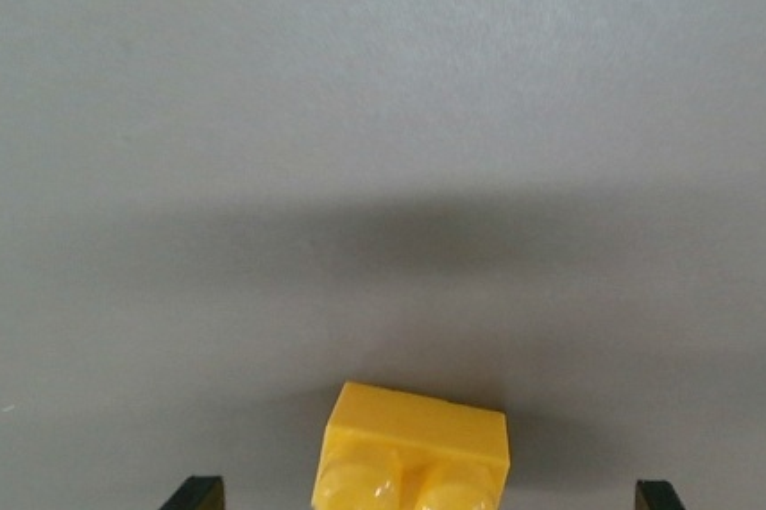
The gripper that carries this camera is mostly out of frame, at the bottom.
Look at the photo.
What lateral offset separates the yellow block from the gripper's fingertips? Answer: 0.4 inches left
What forward advance puts the fingertips level with the yellow block? Answer: 2.4 inches
